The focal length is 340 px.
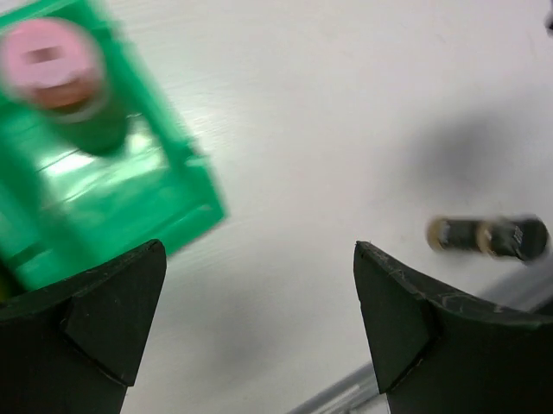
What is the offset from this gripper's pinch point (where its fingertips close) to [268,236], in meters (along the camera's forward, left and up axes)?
(0.176, -0.004, -0.009)

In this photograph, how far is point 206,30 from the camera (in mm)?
308

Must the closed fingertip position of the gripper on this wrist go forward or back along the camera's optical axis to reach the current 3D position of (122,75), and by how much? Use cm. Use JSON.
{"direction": "forward", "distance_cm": 7.0}

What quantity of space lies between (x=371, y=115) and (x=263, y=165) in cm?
13.1

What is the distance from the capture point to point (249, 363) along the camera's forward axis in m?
0.320

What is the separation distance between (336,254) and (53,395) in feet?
0.966

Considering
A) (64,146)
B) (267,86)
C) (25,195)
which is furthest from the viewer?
(267,86)

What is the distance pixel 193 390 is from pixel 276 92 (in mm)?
288

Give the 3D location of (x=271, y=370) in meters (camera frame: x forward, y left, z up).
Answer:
(0.326, -0.002, -0.155)

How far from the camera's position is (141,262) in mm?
123

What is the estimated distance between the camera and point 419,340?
82 mm

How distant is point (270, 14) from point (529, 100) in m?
0.345

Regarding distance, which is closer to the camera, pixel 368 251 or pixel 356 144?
pixel 368 251

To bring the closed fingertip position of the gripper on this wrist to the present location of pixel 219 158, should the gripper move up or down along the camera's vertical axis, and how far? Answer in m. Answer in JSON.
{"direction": "up", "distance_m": 0.065}

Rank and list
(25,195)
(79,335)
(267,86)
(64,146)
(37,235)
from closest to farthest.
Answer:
1. (79,335)
2. (37,235)
3. (25,195)
4. (64,146)
5. (267,86)

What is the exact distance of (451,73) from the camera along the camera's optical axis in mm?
388

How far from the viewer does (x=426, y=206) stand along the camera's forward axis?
14.89 inches

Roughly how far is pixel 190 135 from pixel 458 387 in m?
0.281

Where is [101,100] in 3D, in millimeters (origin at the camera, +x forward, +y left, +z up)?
(202, 101, 66)

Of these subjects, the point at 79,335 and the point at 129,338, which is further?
the point at 129,338

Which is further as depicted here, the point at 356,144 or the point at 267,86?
the point at 356,144

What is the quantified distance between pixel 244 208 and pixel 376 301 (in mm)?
214

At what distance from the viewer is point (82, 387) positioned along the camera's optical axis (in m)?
0.086

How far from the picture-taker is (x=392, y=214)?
0.366 m

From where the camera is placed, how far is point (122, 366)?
10.7 centimetres

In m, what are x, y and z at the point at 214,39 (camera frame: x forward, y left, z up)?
(0.310, 0.051, 0.158)

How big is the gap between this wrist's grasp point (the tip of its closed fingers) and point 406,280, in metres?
0.070
